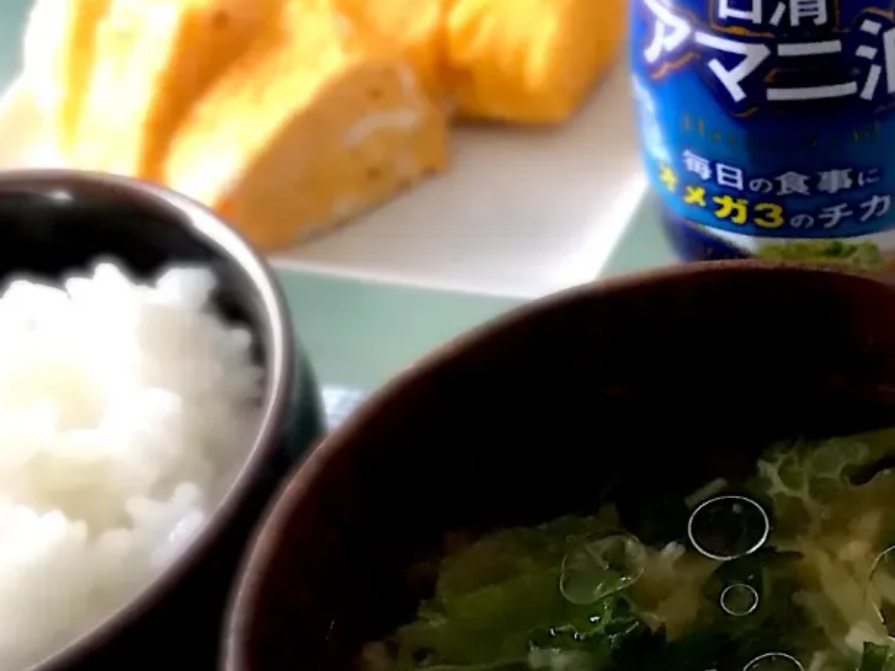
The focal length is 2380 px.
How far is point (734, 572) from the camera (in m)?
0.310
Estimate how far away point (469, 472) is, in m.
0.314
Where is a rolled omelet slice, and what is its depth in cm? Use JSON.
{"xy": [306, 127], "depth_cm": 41.8}
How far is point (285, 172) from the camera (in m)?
0.421
